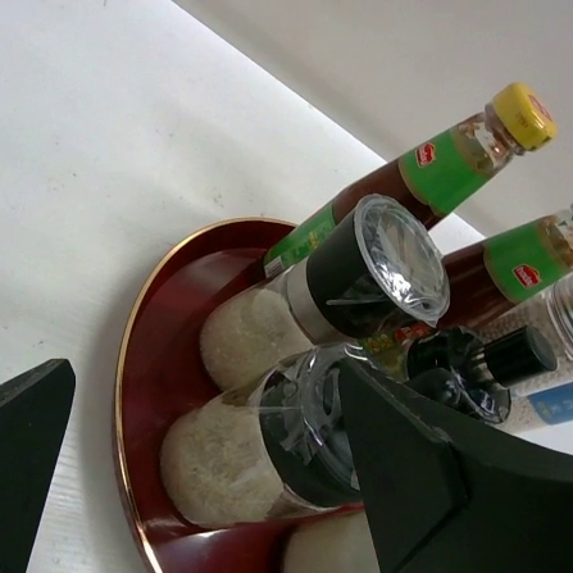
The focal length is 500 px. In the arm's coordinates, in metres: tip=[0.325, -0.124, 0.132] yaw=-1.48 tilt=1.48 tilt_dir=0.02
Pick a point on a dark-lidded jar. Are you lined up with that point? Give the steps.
Dark-lidded jar: at (373, 281)
Spot straight below the gripper: (61, 463)
Offset right in the picture ≈ 0.071 m
Offset up in the picture ≈ 0.054 m
Picture right, in the arm's axes = (cos(yaw), sin(yaw)) = (cos(-1.48), sin(-1.48)) = (0.091, -0.996)
Picture up, in the arm's axes = (-sin(yaw), cos(yaw)) = (0.996, 0.091)
Move = offset right × picture right + offset up × picture up = 0.071 × (0.091, -0.996) + 0.054 × (0.996, 0.091) = (0.060, -0.066) m
New position = tip + move = (0.325, -0.124) + (0.060, -0.066) = (0.385, -0.190) m
Length of the move = √(0.060² + (-0.066)²) = 0.089 m
Lined up (within 0.02 m)? 0.089 ≥ 0.02, so no
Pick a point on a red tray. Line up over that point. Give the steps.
Red tray: at (224, 571)
Spot straight below the gripper: (61, 463)
Offset right in the picture ≈ 0.092 m
Offset up in the picture ≈ -0.039 m
Picture right, in the arm's axes = (cos(yaw), sin(yaw)) = (cos(-1.48), sin(-1.48)) = (0.091, -0.996)
Picture up, in the arm's axes = (-sin(yaw), cos(yaw)) = (0.996, 0.091)
Move = offset right × picture right + offset up × picture up = 0.092 × (0.091, -0.996) + (-0.039) × (0.996, 0.091) = (-0.030, -0.095) m
New position = tip + move = (0.325, -0.124) + (-0.030, -0.095) = (0.295, -0.219) m
Length of the move = √((-0.030)² + (-0.095)²) = 0.100 m
Lined up to begin with (within 0.02 m)? 0.100 ≥ 0.02, so no
